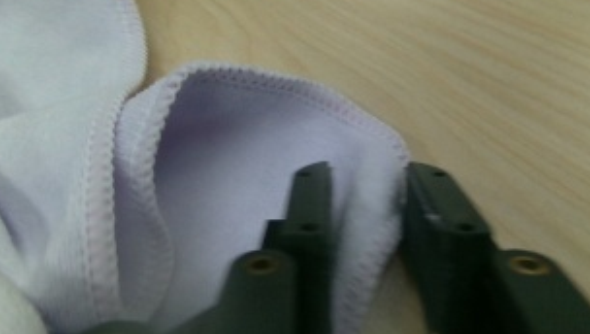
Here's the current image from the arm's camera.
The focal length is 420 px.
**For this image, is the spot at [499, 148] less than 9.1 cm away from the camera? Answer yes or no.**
no

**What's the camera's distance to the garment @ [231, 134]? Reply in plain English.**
It's about 12.0 cm away.

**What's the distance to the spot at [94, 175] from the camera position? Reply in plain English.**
Approximately 8.8 cm.

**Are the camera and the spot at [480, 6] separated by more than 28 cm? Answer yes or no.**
no

